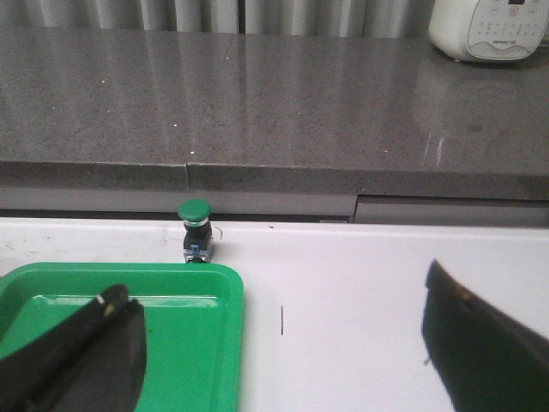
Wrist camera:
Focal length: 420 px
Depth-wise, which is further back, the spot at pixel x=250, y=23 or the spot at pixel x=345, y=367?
the spot at pixel x=250, y=23
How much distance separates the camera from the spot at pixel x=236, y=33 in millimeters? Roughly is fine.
1048 millimetres
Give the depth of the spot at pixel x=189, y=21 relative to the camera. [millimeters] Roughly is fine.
1063 millimetres
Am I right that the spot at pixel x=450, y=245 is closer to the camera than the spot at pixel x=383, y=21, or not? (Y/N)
Y
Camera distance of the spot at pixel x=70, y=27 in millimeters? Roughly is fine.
1046 millimetres
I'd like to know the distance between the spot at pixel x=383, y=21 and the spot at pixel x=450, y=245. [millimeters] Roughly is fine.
708 millimetres
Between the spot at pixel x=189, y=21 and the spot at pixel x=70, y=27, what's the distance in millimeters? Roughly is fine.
288 millimetres
